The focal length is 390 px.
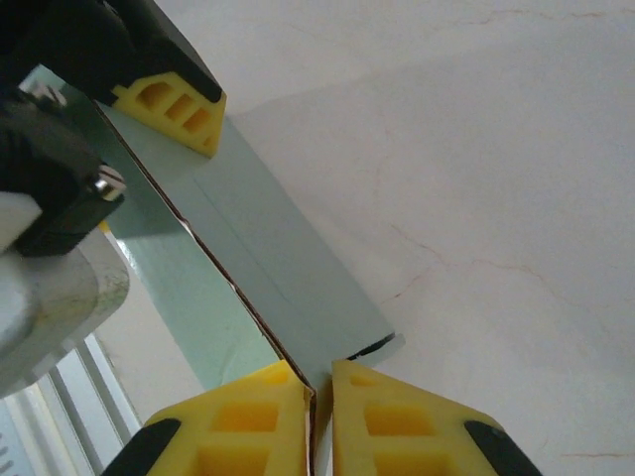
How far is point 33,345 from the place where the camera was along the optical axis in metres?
0.069

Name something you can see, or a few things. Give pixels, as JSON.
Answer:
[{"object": "paper box", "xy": [268, 268]}]

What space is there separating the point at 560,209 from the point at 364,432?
22.3 centimetres

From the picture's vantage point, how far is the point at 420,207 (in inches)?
9.71

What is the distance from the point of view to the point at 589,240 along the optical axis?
0.224m

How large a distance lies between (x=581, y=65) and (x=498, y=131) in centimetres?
6.4

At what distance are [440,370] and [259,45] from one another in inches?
10.12

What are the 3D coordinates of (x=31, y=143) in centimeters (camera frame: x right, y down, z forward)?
(-4.9, -1.6, 6.6)

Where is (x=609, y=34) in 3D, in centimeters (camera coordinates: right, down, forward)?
(18.1, -12.5, 23.8)

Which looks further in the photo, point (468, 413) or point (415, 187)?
point (415, 187)

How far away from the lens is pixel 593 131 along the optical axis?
9.12 inches

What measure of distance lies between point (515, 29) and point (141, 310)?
1.043ft

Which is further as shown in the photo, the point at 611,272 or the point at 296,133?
the point at 296,133

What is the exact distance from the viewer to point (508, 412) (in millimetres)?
220

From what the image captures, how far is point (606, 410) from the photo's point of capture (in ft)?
0.689

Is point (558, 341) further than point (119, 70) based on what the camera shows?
Yes

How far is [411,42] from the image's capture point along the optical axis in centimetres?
26.4

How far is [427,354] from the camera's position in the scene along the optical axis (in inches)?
9.18
